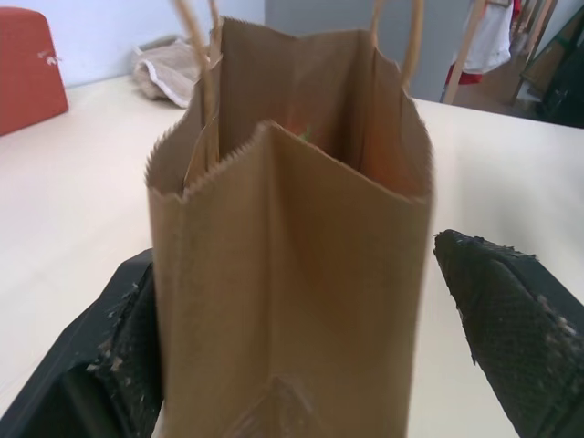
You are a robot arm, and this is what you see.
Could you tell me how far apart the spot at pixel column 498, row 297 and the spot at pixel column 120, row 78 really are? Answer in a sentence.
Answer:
The spot at pixel column 498, row 297 and the spot at pixel column 120, row 78 are 66.7 centimetres apart.
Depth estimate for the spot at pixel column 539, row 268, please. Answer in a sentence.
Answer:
From where the picture was taken, the spot at pixel column 539, row 268 is about 6.9 centimetres away.
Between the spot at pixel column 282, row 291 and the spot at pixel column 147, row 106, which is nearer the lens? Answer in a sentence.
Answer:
Measured from the camera, the closer of the spot at pixel column 147, row 106 and the spot at pixel column 282, row 291 is the spot at pixel column 282, row 291.
